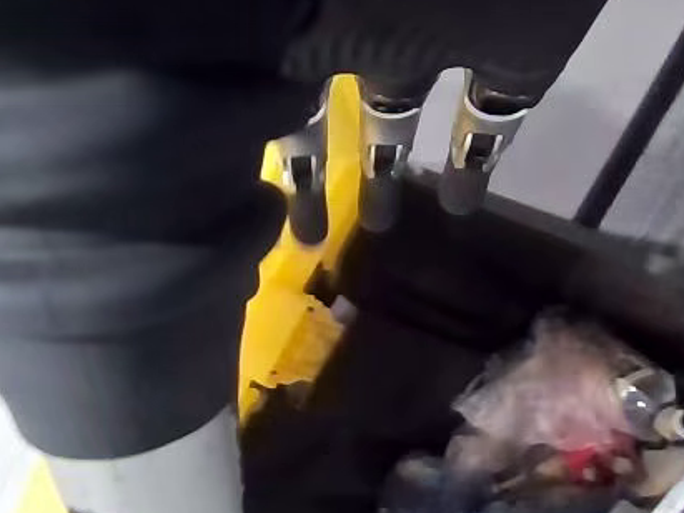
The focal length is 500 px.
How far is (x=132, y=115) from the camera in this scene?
0.04 m

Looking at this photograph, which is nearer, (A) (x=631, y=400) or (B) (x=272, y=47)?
(B) (x=272, y=47)

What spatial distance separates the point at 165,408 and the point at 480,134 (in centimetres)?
11.0

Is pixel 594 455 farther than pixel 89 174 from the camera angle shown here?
Yes

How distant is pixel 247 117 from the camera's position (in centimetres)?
5.4

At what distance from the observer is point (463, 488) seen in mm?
514

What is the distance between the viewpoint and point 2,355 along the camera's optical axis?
0.05m

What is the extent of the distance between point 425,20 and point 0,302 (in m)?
0.06

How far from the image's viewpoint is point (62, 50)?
0.134ft

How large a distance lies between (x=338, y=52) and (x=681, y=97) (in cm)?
74.4

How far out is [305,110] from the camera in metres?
0.07

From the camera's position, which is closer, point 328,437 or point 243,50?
point 243,50

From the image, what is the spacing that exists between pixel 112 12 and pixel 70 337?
0.093 feet

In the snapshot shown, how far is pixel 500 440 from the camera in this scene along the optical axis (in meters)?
0.52

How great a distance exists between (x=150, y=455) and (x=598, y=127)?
726 millimetres

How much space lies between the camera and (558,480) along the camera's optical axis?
493mm

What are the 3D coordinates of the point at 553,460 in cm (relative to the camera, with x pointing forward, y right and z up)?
(49.7, 21.0, -20.3)

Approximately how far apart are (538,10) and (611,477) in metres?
0.52

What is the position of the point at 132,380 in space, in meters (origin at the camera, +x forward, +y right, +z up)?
(0.050, -0.022, -0.013)

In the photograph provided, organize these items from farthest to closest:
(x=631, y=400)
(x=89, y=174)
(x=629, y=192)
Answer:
(x=629, y=192) → (x=631, y=400) → (x=89, y=174)

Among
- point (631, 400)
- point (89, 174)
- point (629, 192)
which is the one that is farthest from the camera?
point (629, 192)

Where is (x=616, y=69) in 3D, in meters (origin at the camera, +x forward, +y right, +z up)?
(0.655, 0.328, 0.223)

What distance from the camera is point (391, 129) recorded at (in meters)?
0.14
